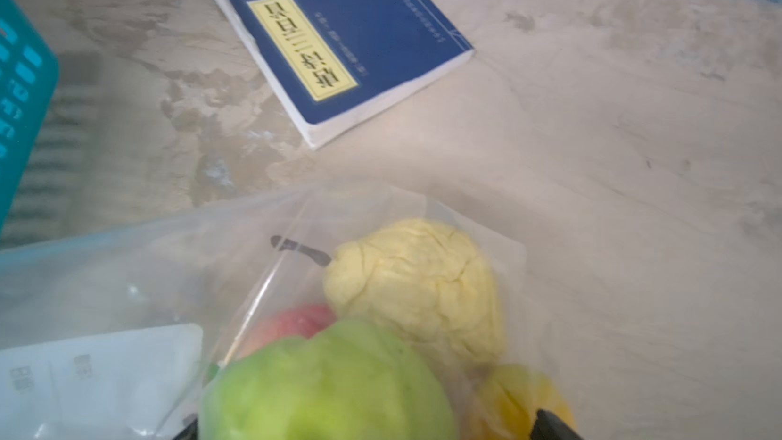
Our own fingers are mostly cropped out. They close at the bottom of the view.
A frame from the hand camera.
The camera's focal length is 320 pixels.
L/R offset from the gripper to the blue book - 1.6 cm left
the blue book range from camera - 21.3 cm
